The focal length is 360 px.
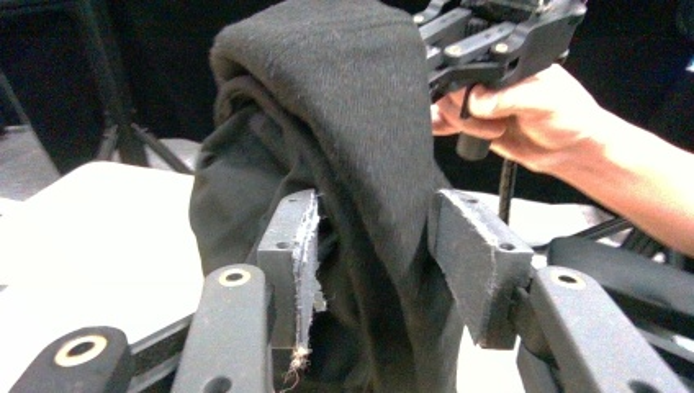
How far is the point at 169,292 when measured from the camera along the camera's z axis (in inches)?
14.68

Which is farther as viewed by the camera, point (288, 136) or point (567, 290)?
point (288, 136)

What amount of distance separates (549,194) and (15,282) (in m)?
1.55

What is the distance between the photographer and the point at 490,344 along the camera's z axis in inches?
3.22

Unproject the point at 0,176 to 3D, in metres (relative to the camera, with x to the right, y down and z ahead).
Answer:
(-1.650, -0.099, 1.683)

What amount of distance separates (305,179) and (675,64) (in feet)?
3.92

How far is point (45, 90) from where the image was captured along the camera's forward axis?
1284 mm

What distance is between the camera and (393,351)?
121 millimetres

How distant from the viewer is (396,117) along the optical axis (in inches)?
4.80

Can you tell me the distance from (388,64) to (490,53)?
0.358 ft

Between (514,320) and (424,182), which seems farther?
(424,182)

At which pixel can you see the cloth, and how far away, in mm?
(352, 164), 92 mm

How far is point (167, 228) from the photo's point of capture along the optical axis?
45.0 cm

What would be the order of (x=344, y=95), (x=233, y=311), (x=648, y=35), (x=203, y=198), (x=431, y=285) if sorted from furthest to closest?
(x=648, y=35) → (x=203, y=198) → (x=431, y=285) → (x=344, y=95) → (x=233, y=311)

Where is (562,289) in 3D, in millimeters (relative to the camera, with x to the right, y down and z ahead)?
(40, 17, 66)

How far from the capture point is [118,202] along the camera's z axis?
48.3 cm

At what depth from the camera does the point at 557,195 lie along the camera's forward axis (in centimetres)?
140.8

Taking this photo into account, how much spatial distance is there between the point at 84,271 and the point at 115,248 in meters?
0.04
